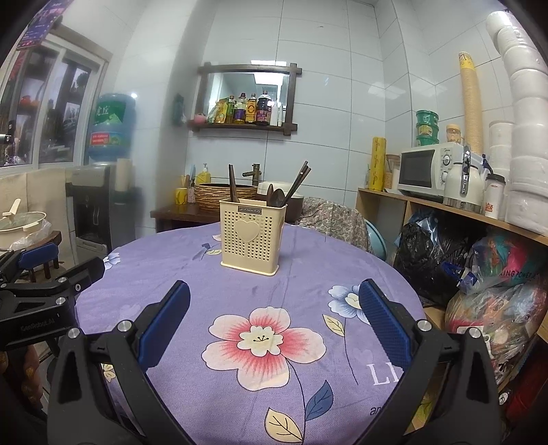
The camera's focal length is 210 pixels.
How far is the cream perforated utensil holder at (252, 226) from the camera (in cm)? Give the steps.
Actual size ≈ 13.4 cm
Edges: (221, 232), (280, 240)
Size in pixels = sqrt((280 - 221)^2 + (240 - 232)^2) = 60 px
Distance from the camera = focal length * actual size / size in pixels = 210 * 13.4 / 60 = 46.9 cm
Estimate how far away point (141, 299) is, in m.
0.30
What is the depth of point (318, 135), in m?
1.38
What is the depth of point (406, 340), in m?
0.06
